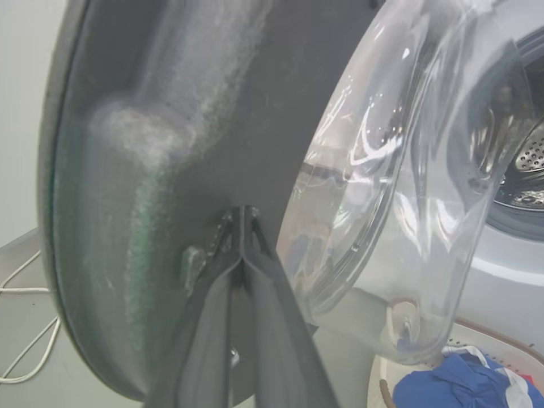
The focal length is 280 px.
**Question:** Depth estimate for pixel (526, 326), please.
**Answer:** 0.549 meters.

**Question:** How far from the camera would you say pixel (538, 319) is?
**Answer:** 0.532 meters.

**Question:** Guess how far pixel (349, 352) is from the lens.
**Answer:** 0.614 meters.

